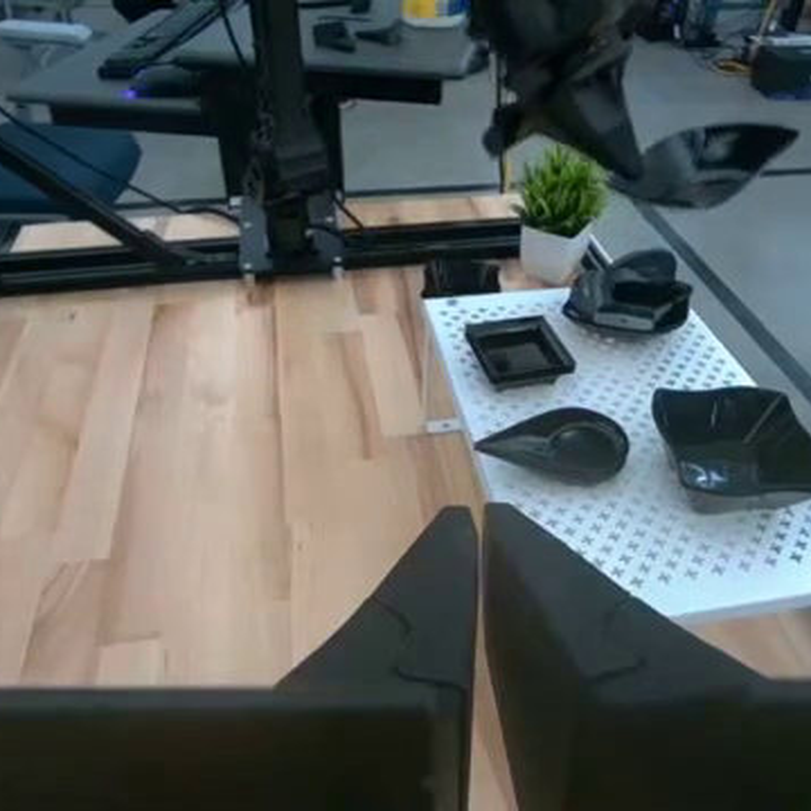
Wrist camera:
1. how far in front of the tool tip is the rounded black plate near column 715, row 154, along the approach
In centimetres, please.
~39.9cm
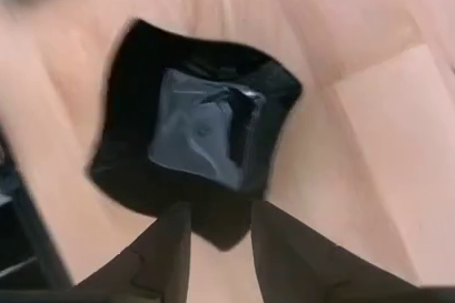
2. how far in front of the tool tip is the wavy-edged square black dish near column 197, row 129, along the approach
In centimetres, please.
~5.6cm
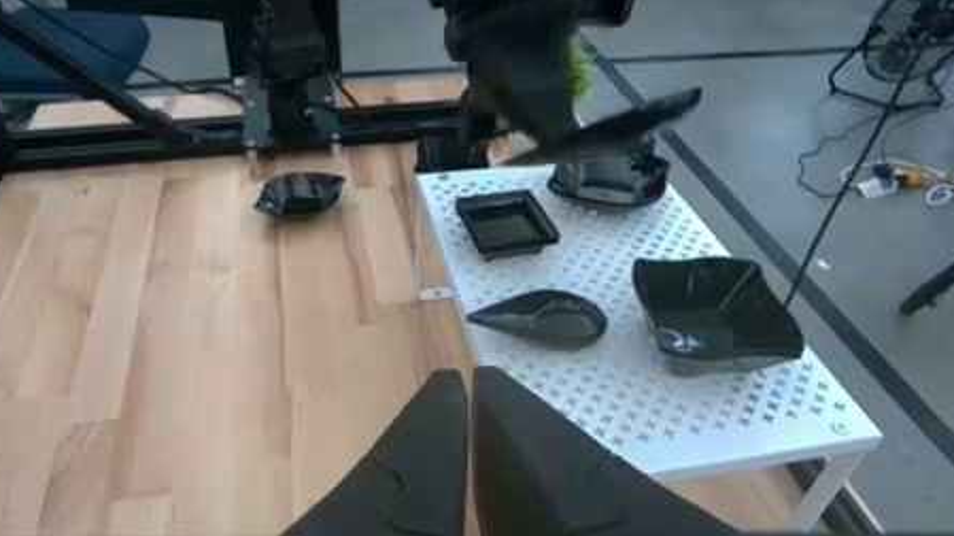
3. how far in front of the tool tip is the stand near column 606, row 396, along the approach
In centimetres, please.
~27.1cm
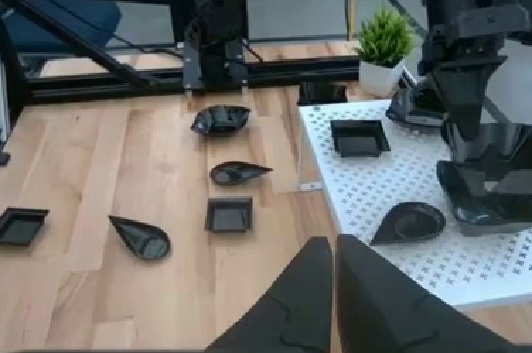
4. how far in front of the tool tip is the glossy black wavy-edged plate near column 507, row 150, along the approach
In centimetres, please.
~28.5cm
